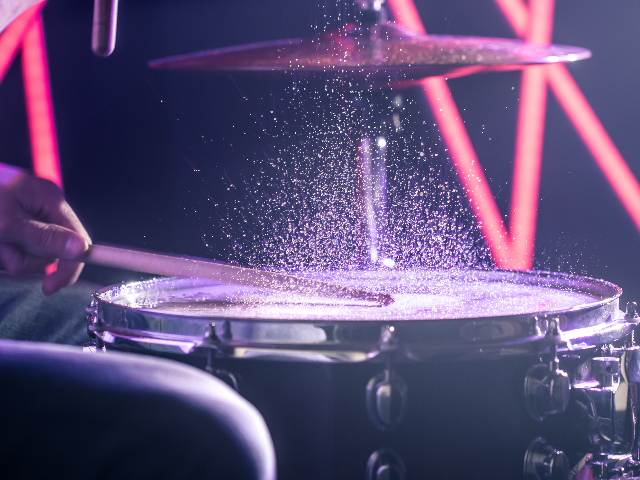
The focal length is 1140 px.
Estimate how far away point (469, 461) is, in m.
0.744
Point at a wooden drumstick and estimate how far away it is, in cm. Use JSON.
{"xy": [190, 266], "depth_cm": 82.4}
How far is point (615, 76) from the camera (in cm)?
123.7
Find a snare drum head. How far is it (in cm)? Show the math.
Pixel: (367, 326)
Edge pixels: (96, 317), (633, 317)
Span in the image = 633 - 96 = 537 px
Actual span ≈ 37.3 cm
Distance = focal length · actual span / span in the image = 1140 · 37.3 / 537 = 79.2 cm
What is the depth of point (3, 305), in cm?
100.1
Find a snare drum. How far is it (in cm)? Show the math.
Pixel: (418, 406)
Edge pixels: (97, 343), (639, 453)
Span in the image = √((639 - 97)² + (453 - 343)²) = 553 px
Actual span ≈ 36.1 cm
Distance = focal length · actual span / span in the image = 1140 · 36.1 / 553 = 74.4 cm
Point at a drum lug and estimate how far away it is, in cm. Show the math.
Pixel: (548, 379)
Edge pixels: (541, 419), (555, 317)
Span in the image = √((555 - 541)² + (419 - 317)²) = 103 px
Actual span ≈ 6.8 cm
Distance = focal length · actual span / span in the image = 1140 · 6.8 / 103 = 75.3 cm
